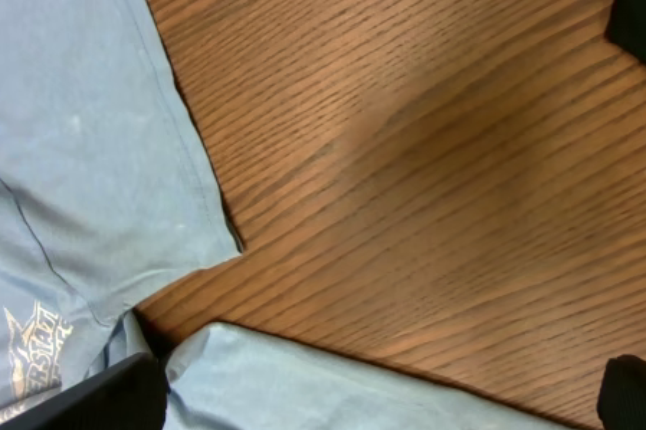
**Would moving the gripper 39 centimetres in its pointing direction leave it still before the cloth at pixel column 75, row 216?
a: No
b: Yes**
a: No

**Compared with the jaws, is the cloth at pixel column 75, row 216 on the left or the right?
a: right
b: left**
b: left

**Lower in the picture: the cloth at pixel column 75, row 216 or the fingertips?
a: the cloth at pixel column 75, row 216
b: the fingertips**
b: the fingertips

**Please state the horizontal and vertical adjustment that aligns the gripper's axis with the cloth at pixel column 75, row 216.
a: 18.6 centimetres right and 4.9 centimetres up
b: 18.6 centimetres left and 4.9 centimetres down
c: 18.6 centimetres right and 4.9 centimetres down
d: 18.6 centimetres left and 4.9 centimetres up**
b: 18.6 centimetres left and 4.9 centimetres down

